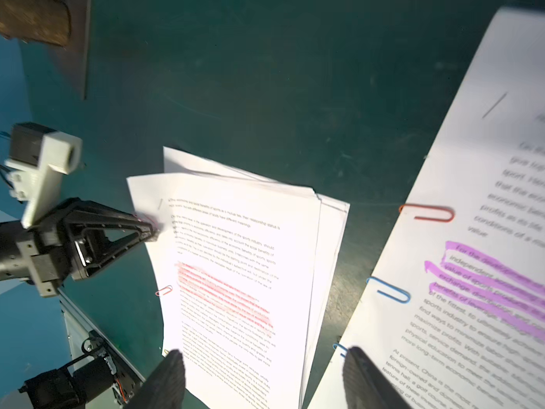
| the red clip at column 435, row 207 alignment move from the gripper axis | Right: 103 mm, up: 24 mm |
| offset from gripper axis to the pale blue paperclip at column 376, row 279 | Right: 80 mm, down: 29 mm |
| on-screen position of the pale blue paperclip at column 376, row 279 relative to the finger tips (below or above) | Above |
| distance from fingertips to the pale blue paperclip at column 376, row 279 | 119 mm |
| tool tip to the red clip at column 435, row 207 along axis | 79 mm |
